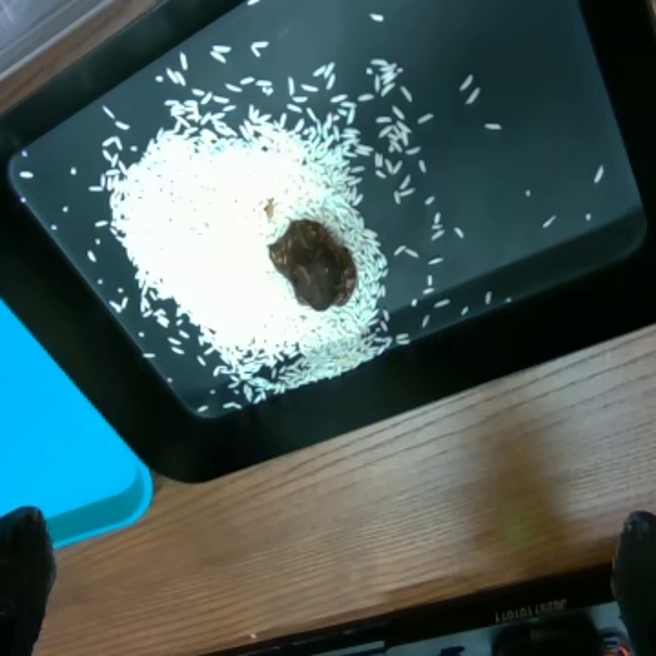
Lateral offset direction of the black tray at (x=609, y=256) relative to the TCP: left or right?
right
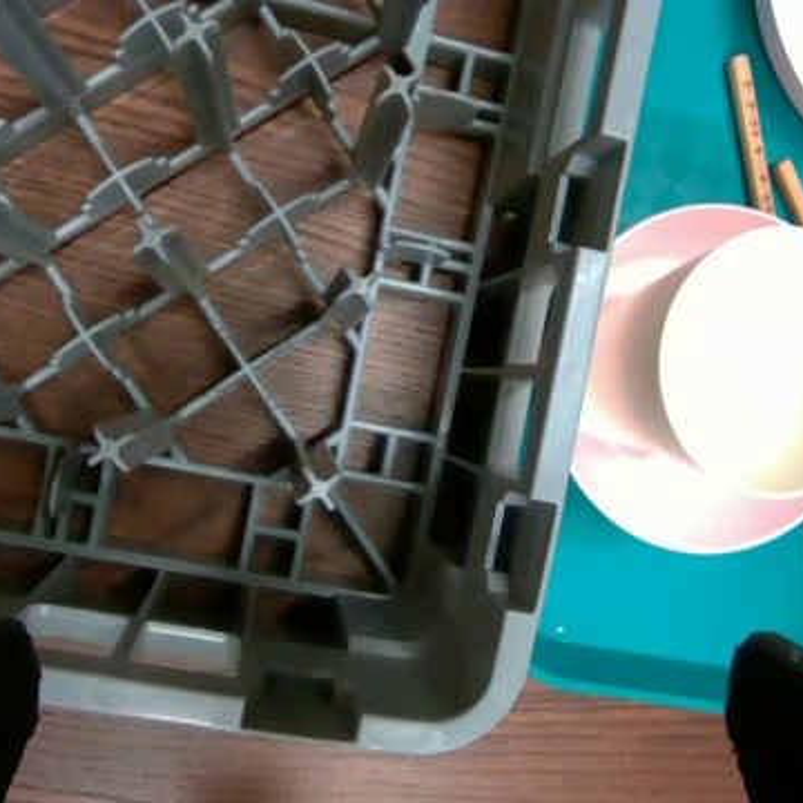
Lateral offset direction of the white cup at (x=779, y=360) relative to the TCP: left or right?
right
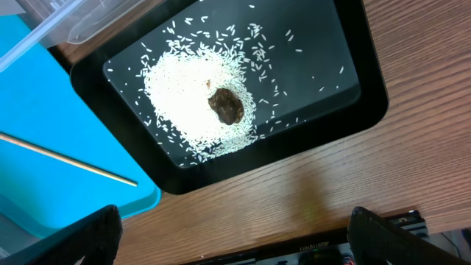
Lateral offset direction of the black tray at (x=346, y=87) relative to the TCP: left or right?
right
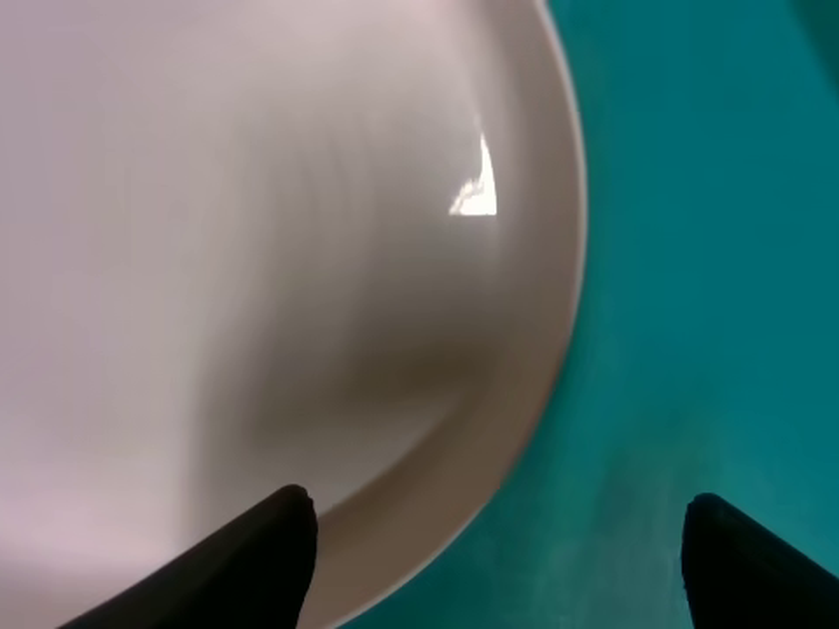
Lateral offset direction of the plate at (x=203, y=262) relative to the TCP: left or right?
left
